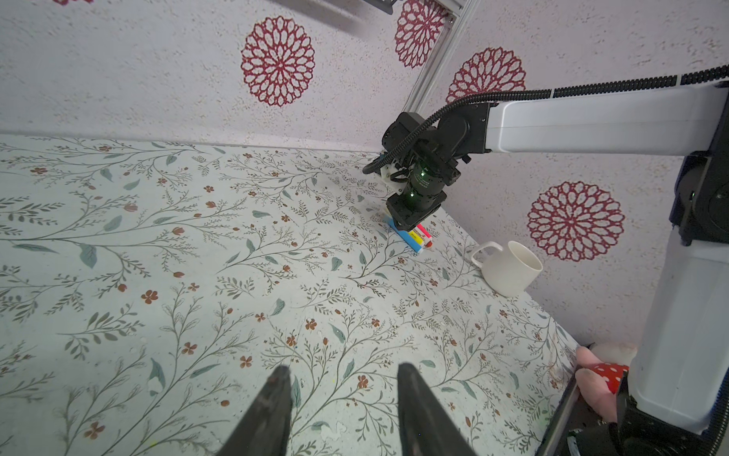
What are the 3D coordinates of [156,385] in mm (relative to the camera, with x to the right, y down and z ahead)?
(-206, 146, 248)

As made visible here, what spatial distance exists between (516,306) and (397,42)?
0.68m

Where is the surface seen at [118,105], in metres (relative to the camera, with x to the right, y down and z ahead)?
(-0.444, -0.207, 0.448)

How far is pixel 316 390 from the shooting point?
1.018ft

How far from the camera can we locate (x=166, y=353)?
26.8cm

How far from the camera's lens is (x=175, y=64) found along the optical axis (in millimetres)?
463

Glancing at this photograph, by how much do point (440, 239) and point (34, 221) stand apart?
0.70 m

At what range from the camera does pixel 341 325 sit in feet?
1.26

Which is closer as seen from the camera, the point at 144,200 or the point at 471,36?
the point at 144,200

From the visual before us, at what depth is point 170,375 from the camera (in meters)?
0.26

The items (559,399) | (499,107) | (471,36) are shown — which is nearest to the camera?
(499,107)

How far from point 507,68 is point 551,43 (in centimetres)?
9.3

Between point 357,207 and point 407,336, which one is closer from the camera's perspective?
point 407,336

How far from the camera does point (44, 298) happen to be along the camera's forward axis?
25.3 cm

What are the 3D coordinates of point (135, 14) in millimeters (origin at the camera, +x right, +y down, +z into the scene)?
(-362, -316, 393)

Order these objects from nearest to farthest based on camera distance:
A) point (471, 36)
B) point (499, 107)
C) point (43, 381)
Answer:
point (43, 381)
point (499, 107)
point (471, 36)

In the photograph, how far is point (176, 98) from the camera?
0.50 metres

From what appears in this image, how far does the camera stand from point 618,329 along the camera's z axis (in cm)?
60.0

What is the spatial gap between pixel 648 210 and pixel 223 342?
0.77m

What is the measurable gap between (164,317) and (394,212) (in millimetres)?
372

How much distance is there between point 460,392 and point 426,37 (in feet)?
2.65

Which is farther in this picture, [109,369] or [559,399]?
[559,399]

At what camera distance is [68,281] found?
0.27 meters
